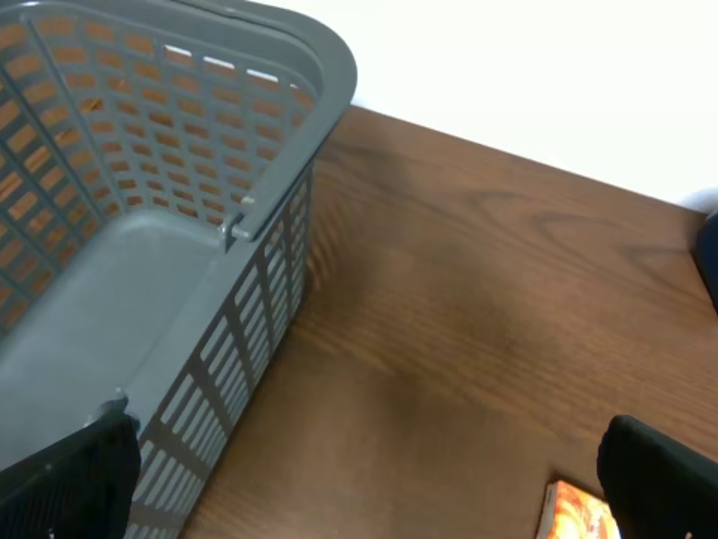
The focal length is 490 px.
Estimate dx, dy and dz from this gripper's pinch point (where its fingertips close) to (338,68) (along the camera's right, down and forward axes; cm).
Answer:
(-1.3, -15.5, 19.6)

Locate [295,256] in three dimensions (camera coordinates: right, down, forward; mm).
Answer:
(-49, -10, 379)

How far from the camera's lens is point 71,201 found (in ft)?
1.52

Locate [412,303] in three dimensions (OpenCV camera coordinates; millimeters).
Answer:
(57, 36, 524)

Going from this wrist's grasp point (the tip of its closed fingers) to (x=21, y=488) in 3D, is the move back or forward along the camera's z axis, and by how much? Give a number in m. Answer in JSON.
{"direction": "back", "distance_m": 0.028}

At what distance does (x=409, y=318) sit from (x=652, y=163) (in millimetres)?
362

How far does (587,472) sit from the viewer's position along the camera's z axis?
1.430ft

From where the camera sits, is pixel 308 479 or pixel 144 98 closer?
pixel 144 98

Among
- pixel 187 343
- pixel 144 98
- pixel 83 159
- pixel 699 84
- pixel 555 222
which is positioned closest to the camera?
pixel 187 343

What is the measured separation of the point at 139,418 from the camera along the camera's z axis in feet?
0.61

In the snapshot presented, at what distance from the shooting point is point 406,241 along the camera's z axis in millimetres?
567

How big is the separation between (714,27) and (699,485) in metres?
0.55

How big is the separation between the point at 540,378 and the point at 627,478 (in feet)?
1.39

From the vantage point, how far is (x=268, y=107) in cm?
37.8

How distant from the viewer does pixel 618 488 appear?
0.09 metres

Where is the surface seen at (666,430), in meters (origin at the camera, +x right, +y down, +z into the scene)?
(0.295, 0.154, 0.457)

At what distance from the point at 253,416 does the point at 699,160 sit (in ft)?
1.88

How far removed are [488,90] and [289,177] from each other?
1.437 ft

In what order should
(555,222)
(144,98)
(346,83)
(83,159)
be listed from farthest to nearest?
1. (555,222)
2. (83,159)
3. (144,98)
4. (346,83)

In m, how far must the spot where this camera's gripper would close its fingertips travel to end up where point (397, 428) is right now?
0.38

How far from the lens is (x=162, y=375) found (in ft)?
0.64

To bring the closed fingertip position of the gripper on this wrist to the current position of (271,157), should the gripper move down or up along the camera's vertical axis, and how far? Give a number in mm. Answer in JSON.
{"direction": "up", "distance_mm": 127}

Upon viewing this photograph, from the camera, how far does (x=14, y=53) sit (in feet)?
1.20

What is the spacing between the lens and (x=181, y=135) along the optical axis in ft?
1.37

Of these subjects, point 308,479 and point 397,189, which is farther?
point 397,189

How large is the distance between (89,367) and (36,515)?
17.08 inches

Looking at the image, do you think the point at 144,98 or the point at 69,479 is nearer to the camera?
the point at 69,479
